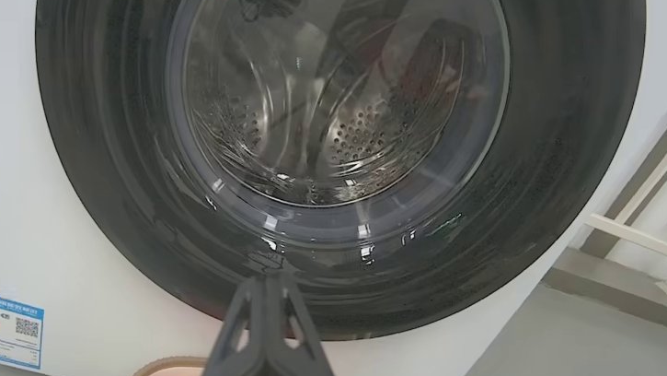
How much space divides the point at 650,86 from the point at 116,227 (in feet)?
1.568

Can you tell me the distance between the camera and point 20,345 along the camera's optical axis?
441mm

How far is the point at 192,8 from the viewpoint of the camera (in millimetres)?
342

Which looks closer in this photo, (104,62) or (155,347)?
(104,62)

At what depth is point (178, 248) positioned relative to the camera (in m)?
0.391

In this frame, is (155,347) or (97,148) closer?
(97,148)

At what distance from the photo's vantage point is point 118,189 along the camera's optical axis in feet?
1.197

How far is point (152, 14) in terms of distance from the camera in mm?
321

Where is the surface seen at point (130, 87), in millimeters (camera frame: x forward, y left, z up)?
(335, 158, 79)

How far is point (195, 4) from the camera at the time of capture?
1.116 ft

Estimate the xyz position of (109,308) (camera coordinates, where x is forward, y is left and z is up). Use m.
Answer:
(0.438, 0.233, -0.126)

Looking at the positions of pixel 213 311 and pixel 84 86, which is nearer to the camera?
pixel 84 86

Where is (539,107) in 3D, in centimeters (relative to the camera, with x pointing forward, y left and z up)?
(37.9, -16.3, 6.4)

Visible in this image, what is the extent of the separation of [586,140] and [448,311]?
0.188 m

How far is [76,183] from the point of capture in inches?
14.10

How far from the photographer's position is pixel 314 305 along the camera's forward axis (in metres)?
0.424

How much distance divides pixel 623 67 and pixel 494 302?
238mm

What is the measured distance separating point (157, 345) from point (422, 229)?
0.302 meters

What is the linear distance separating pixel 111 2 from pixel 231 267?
23.7cm

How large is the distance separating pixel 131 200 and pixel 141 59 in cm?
12.0

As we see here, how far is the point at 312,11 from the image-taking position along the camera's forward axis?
0.372 meters
